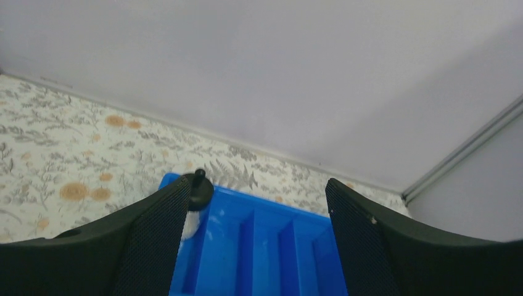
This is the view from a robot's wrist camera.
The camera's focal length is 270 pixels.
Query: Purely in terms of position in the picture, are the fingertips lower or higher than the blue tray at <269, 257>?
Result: higher
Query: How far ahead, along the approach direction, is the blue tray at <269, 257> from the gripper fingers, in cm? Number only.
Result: 8.8
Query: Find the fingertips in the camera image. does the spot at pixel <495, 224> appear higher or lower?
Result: lower
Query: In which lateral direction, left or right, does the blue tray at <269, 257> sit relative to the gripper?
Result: right
